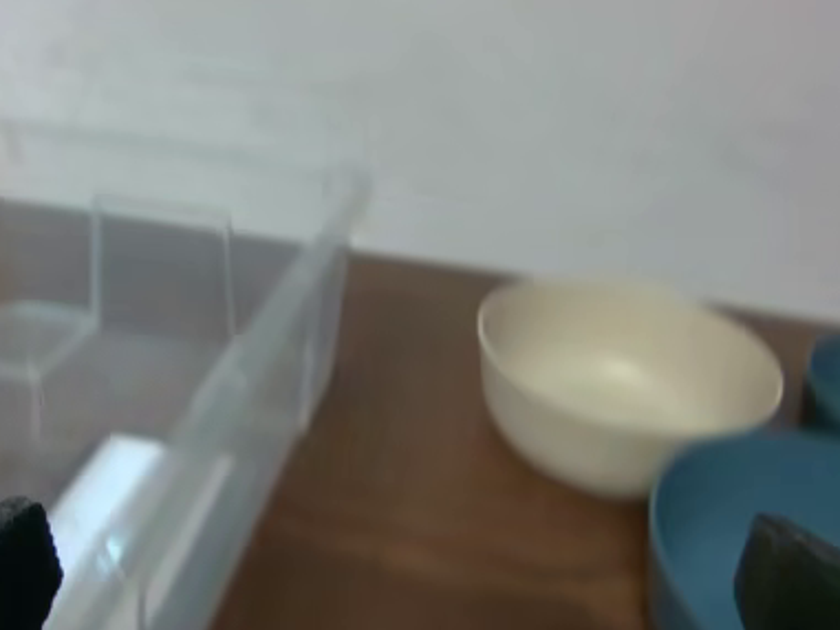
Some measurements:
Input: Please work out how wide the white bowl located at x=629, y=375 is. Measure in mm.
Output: 160 millimeters or so.
